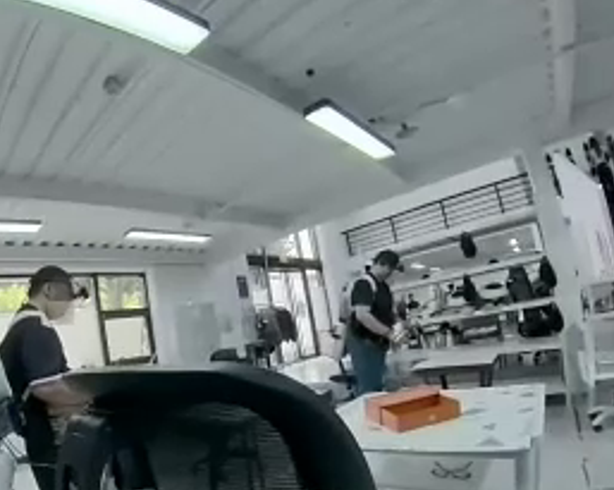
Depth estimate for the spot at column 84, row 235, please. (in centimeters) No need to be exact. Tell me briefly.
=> In this image, the depth of the spot at column 84, row 235 is roughly 431 cm.
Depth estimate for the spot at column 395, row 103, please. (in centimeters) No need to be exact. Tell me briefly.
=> In this image, the depth of the spot at column 395, row 103 is roughly 326 cm.
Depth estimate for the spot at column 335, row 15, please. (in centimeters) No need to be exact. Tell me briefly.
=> In this image, the depth of the spot at column 335, row 15 is roughly 211 cm.
